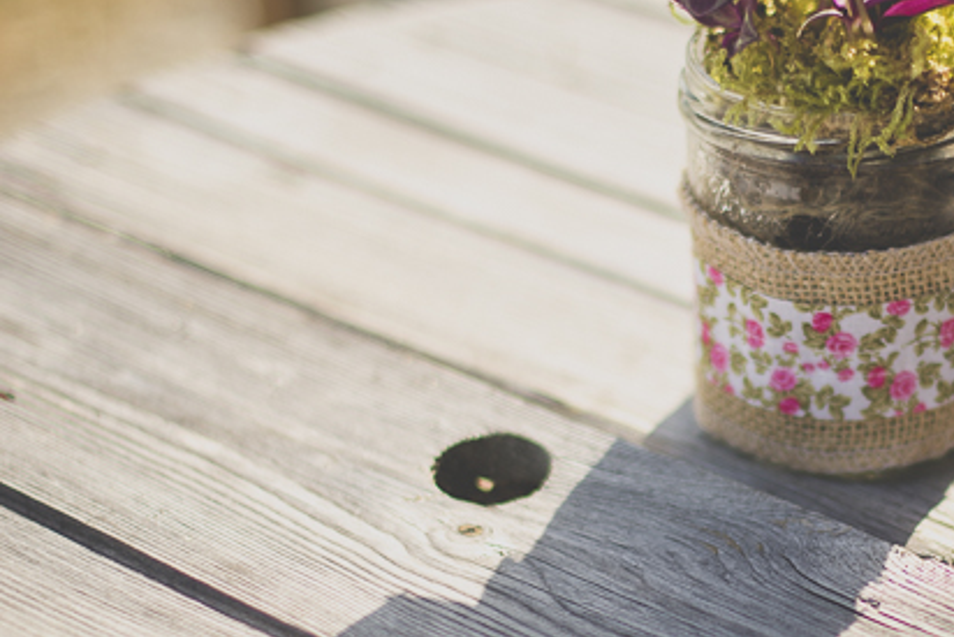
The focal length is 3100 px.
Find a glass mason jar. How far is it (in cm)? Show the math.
Position in the image: (844, 286)
Endpoints: (695, 40), (908, 466)
Size in the image = sqrt((908 - 695)^2 + (466 - 40)^2) = 476 px
Actual size ≈ 11.3 cm
Distance = focal length * actual size / size in the image = 3100 * 11.3 / 476 = 73.6 cm
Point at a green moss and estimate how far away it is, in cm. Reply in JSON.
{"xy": [869, 72], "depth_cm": 70.4}
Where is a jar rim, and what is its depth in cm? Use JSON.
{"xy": [834, 140], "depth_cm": 71.5}
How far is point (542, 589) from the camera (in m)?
0.717
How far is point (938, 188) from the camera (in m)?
0.728
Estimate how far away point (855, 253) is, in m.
0.726
